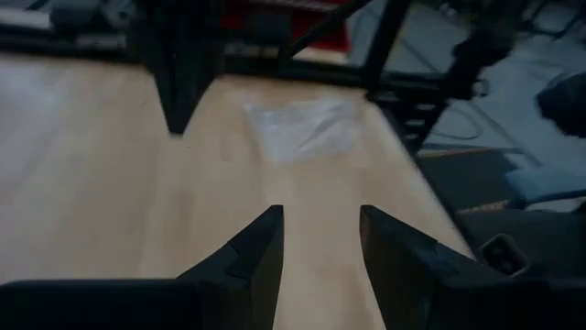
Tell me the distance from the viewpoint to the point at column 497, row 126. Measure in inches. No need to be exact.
About 94 in.
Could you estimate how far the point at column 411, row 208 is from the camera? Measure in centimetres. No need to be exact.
About 41 cm.
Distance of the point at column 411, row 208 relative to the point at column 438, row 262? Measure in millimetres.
About 368 mm.
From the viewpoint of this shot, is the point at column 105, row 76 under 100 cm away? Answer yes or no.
Yes.
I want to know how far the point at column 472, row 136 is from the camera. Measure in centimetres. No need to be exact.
About 217 cm.
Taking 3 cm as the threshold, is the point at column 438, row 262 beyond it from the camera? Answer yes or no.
Yes.
